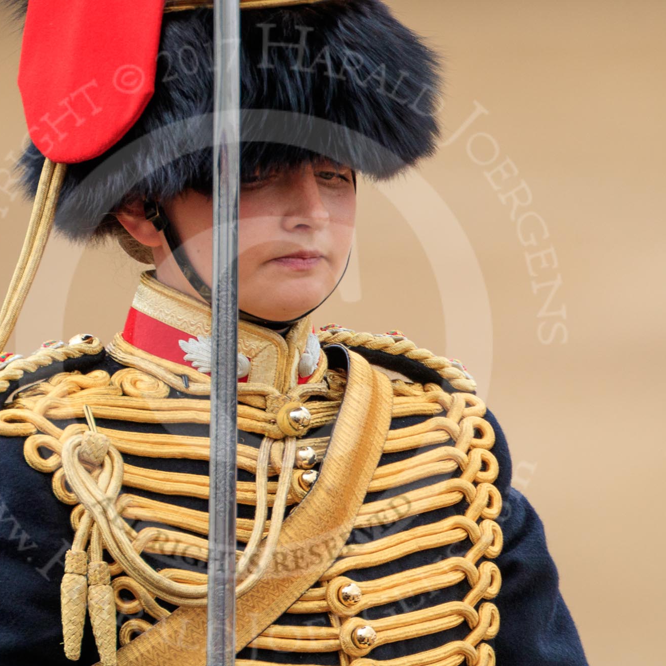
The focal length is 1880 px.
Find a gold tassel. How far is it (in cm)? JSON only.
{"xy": [74, 602], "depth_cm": 134.4}
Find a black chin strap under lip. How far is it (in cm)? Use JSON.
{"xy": [201, 285], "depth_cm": 144.1}
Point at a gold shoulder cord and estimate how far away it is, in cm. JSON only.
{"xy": [5, 321], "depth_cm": 145.9}
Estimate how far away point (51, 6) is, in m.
1.445
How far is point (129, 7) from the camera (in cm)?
139.3
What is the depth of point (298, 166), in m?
1.418
